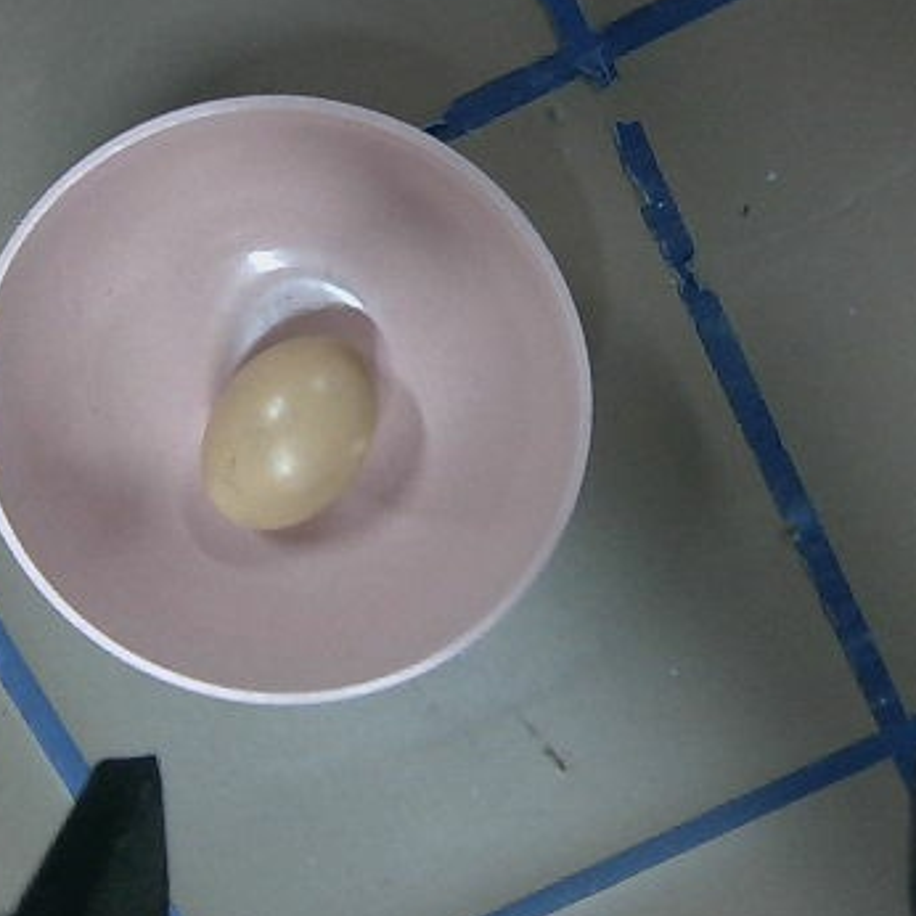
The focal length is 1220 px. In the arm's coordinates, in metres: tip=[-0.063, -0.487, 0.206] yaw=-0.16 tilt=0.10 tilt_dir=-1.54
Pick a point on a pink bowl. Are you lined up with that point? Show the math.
Pink bowl: at (229, 226)
Going straight down, the gripper lands at: (464, 409)
Offset right in the image ~ -0.064 m
Offset up in the image ~ 0.052 m
Image right, in the arm's axes = (cos(yaw), sin(yaw)) = (cos(-0.16), sin(-0.16)) = (0.987, -0.159)
Image up, in the arm's axes = (-sin(yaw), cos(yaw)) = (0.159, 0.987)
Move = offset right * image right + offset up * image up = -0.064 * (0.987, -0.159) + 0.052 * (0.159, 0.987) = (-0.055, 0.061) m
Target = tip + move = (-0.063, -0.487) + (-0.055, 0.061) = (-0.118, -0.426) m
Distance to move = sqrt((-0.055)**2 + 0.061**2) = 0.082 m
Lined up (within 0.02 m)? 0.082 >= 0.02, so no
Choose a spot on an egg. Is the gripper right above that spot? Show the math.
Egg: at (287, 432)
Going straight down, the gripper lands at: (464, 409)
Offset right in the image ~ -0.048 m
Offset up in the image ~ 0.000 m
Image right, in the arm's axes = (cos(yaw), sin(yaw)) = (cos(-0.16), sin(-0.16)) = (0.987, -0.159)
Image up, in the arm's axes = (-sin(yaw), cos(yaw)) = (0.159, 0.987)
Move = offset right * image right + offset up * image up = -0.048 * (0.987, -0.159) + 0.000 * (0.159, 0.987) = (-0.047, 0.008) m
Target = tip + move = (-0.063, -0.487) + (-0.047, 0.008) = (-0.110, -0.479) m
Distance to move = sqrt((-0.047)**2 + 0.008**2) = 0.048 m
Lined up (within 0.02 m)? 0.048 >= 0.02, so no
